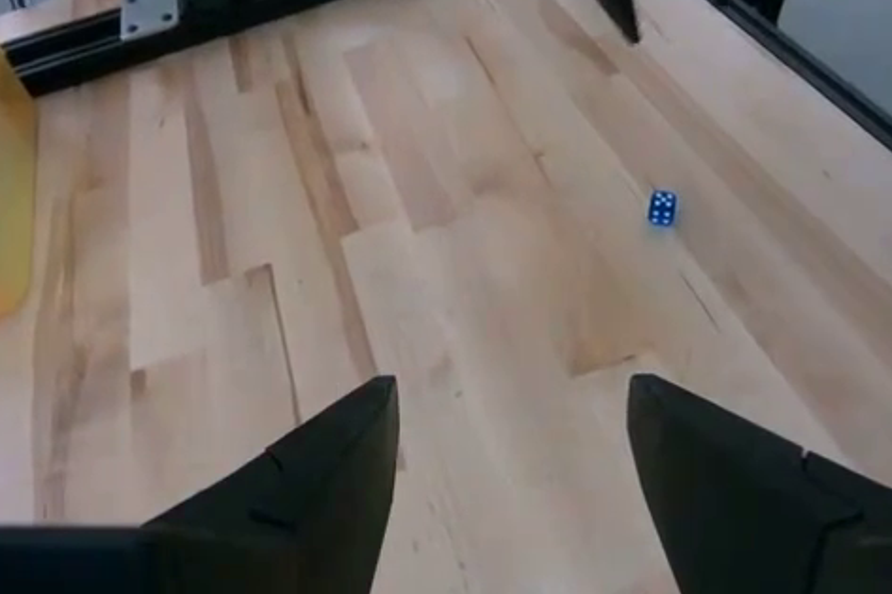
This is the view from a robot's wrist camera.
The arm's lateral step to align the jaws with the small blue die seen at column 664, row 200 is ten centimetres right.
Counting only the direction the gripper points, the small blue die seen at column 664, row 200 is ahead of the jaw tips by twenty-four centimetres.
